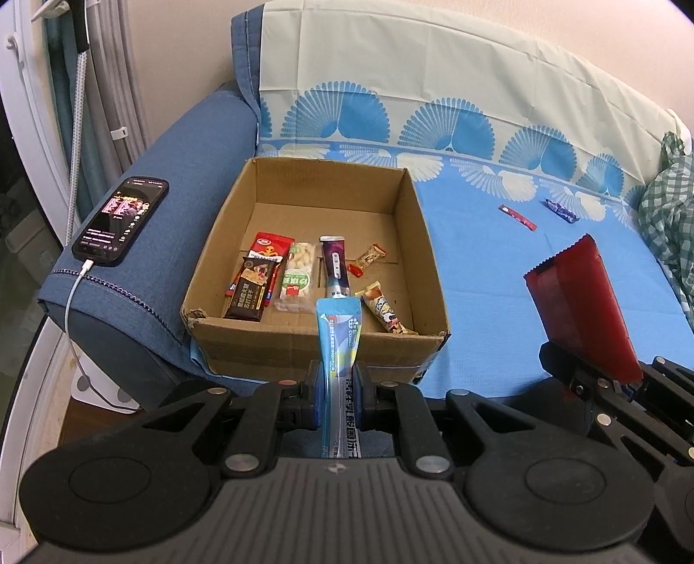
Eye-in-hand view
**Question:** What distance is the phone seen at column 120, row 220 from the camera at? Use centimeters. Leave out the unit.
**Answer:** 33.3

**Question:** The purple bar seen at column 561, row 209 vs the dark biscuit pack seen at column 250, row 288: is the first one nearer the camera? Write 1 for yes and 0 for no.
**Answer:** 0

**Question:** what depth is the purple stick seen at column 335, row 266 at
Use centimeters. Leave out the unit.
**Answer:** 49.7

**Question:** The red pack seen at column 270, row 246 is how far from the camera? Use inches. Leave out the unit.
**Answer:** 20.3

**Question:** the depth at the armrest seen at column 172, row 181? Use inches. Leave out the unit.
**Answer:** 16.7

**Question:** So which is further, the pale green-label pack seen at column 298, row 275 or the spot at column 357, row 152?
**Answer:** spot at column 357, row 152

